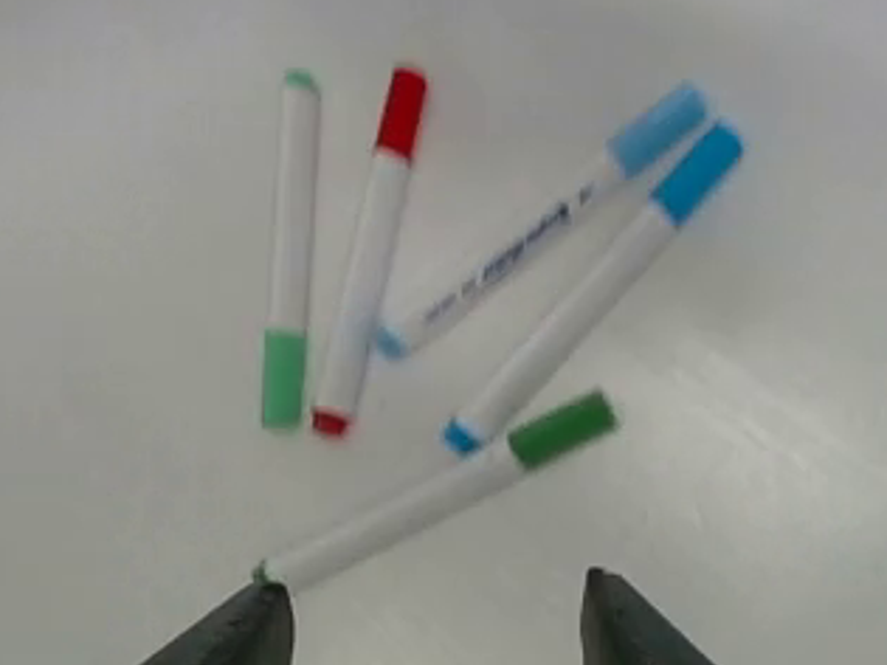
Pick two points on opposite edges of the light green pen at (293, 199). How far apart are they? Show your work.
Actual size ≈ 12.4 cm
Edge pixels: (280, 427), (301, 70)
Size in the image = √((301 − 280)² + (427 − 70)²) = 358 px
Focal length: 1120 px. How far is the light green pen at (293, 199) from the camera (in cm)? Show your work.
Distance = focal length × actual size ÷ size in the image = 1120 × 12.4 ÷ 358 = 38.8 cm
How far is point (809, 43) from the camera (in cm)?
32.0
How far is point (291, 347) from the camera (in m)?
0.359
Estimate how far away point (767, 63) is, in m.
0.324
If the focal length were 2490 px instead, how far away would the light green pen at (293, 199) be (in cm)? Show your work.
Distance = focal length × actual size ÷ size in the image = 2490 × 12.4 ÷ 358 = 86.2 cm
